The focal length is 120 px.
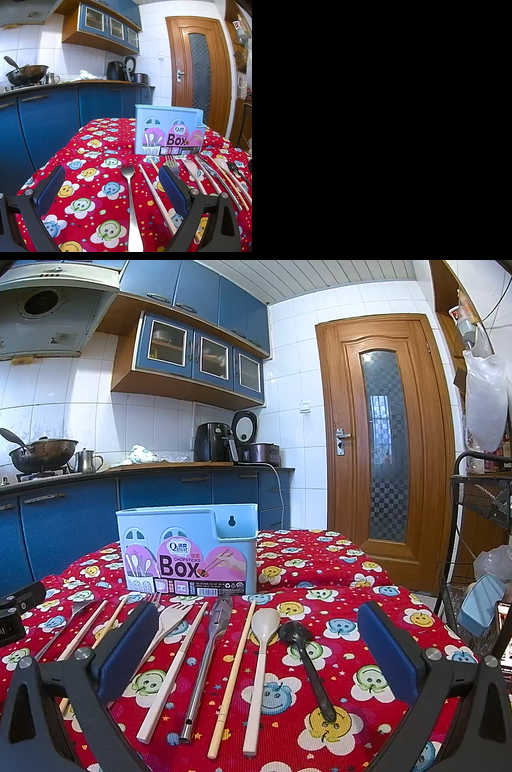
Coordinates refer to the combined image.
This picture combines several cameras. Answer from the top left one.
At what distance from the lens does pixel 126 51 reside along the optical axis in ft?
4.840

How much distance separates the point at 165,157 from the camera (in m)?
0.254

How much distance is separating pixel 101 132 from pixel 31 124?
16.13 inches

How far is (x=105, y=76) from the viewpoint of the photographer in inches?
60.24

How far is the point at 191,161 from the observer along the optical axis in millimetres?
229

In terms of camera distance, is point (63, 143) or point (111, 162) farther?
point (63, 143)

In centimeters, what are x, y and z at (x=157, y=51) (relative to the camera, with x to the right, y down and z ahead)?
(49.1, -109.1, 146.1)

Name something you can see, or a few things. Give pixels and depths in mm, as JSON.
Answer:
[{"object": "fork", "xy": [131, 195], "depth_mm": 152}, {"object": "box", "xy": [169, 133], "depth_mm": 257}]

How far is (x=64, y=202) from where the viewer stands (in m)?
0.129

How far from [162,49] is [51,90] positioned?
1572 mm

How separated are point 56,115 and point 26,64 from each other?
686 millimetres

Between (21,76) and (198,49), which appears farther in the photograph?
(198,49)

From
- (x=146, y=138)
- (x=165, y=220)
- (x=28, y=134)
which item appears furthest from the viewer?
(x=28, y=134)

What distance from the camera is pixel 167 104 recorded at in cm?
162.3

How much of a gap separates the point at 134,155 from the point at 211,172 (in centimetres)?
18.3

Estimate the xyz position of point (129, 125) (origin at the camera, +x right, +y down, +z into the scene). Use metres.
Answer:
(0.012, -0.002, 0.482)

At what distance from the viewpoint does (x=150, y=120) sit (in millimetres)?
255

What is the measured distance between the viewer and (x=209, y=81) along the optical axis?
1190 mm
